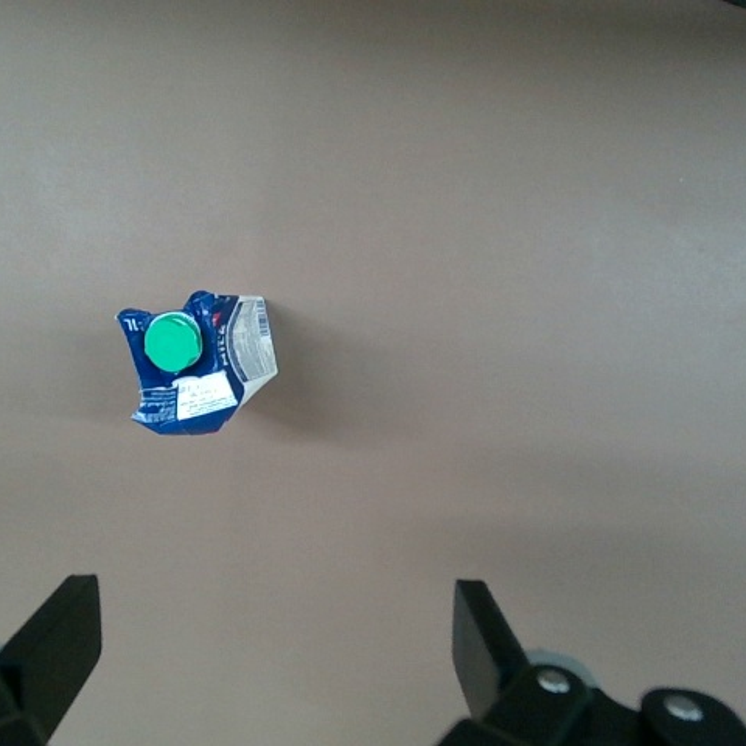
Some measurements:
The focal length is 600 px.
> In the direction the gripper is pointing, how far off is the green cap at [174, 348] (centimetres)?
18.5 cm
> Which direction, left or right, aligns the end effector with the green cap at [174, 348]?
left
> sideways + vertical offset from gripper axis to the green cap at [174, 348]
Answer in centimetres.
7.1 cm to the left / 5.4 cm up
